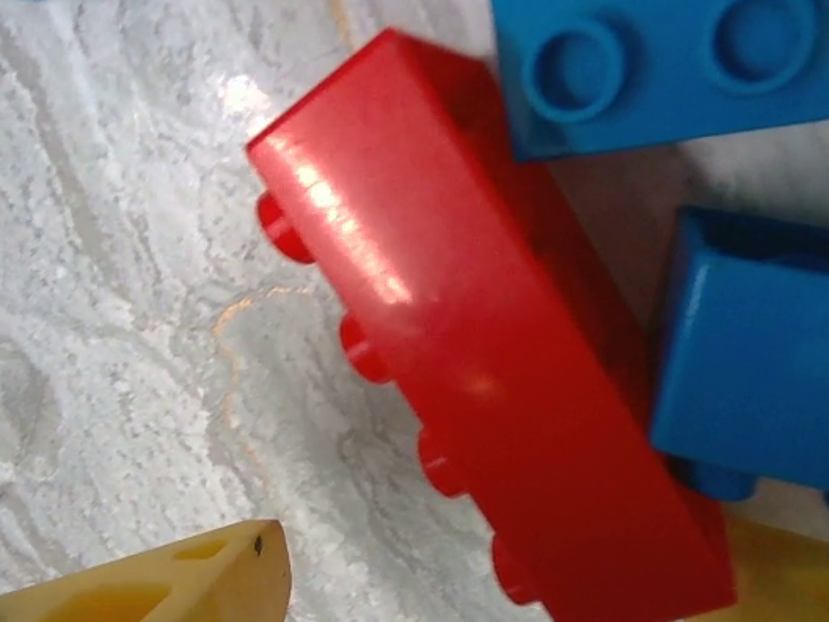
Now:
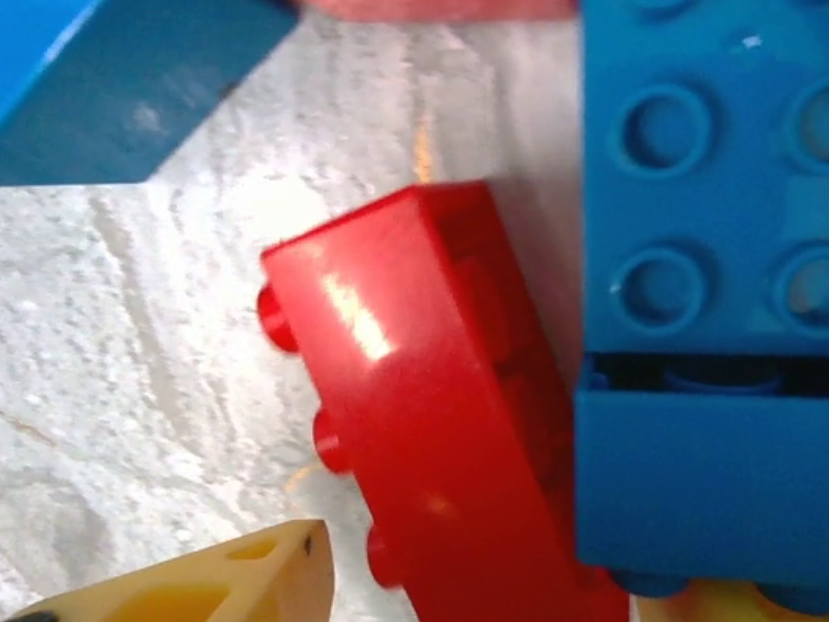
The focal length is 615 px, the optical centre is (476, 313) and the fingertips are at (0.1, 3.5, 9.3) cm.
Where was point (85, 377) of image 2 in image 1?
[12, 224]
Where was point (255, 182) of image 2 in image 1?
out of view
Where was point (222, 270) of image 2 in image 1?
[132, 96]
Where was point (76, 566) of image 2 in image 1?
[25, 424]
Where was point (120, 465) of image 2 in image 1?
[54, 316]
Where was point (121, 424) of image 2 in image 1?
[52, 273]
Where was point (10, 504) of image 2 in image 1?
out of view
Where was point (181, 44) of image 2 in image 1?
out of view
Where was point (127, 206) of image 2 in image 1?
[32, 30]
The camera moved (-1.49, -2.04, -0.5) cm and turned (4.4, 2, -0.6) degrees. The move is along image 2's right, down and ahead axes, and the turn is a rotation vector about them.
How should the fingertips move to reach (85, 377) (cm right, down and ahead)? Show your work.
Match in image 1: (12, 224)
Lens distortion: small
Corrected for the turn = (12, 224) rotated by (-4.4, -2, 0.6) degrees = (-18, 265)
Disparity in y = 265 - 377 = -112 px
Pixels from centre = 265 - 313 = -48 px
Depth = (focal length * move down - pixels from centre * move ahead) / disparity = (615 * (-2.04) - (-48) * (-0.5)) / (-112) = (-1254.6 - 24) / (-112) = -1278.6 / (-112) = 11.4 cm
Right of the camera = (x - centre x) * depth / focal length = (85 - 476) * 11.4 / 615 = -7.2 cm
Down from the camera = (y - centre y) * depth / focal length = (377 - 313) * 11.4 / 615 = 1.2 cm
Offset = (right, down, depth) - fingertips = (-7.2, 1.2, 11.4) - (0.1, 3.5, 9.3) = (-7.3, -2.3, 2.1) cm
Between the fingers? no
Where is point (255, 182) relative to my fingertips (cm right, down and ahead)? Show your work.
Match in image 1: out of view, so can't triangulate
Estimated depth ~ 9.6 cm
Right of the camera = (x - centre x) * depth / focal length = (255 - 476) * 9.6 / 615 = -3.4 cm
Down from the camera = (y - centre y) * depth / focal length = (182 - 313) * 9.6 / 615 = -2.0 cm
Offset = (right, down, depth) - fingertips = (-3.4, -2.0, 9.6) - (0.1, 3.5, 9.3) = (-3.5, -5.5, 0.3) cm
Between the fingers? no
